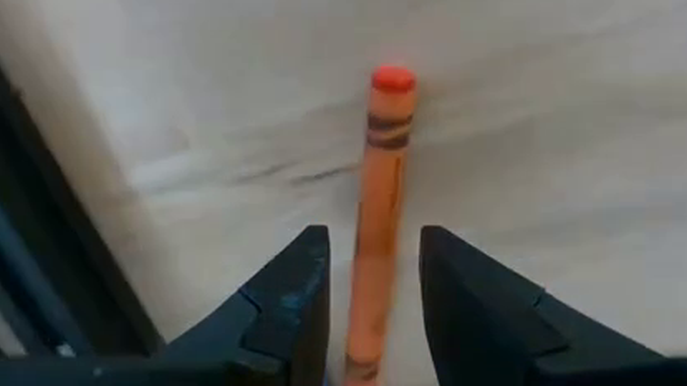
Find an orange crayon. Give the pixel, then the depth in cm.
(x=378, y=221), 11.7 centimetres
